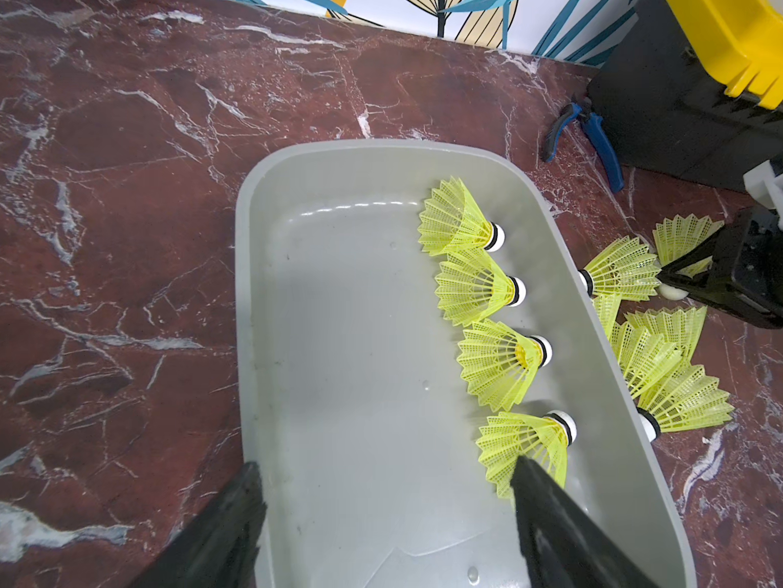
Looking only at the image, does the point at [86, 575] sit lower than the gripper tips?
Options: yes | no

yes

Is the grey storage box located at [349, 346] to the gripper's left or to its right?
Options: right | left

left

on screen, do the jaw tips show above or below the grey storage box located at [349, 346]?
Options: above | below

below

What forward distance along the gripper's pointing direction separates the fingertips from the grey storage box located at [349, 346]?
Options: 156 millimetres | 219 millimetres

156 millimetres

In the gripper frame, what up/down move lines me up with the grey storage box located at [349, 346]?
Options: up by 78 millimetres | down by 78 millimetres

down by 78 millimetres

